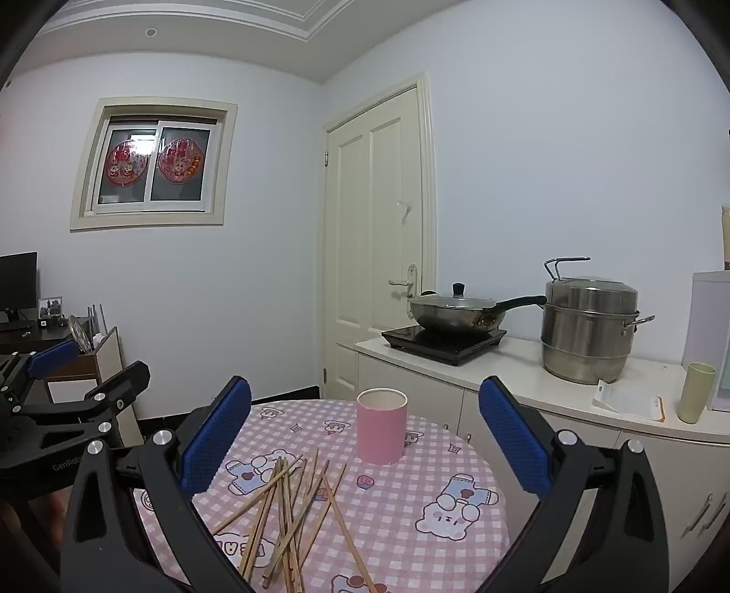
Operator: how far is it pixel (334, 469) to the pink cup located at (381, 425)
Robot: around 10.7 centimetres
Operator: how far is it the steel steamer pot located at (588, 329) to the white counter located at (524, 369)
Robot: around 20.3 centimetres
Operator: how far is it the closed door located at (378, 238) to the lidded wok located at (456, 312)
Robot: around 83.3 centimetres
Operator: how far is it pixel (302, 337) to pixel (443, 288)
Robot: around 112.1 centimetres
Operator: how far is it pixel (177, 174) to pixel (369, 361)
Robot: around 159.7 centimetres
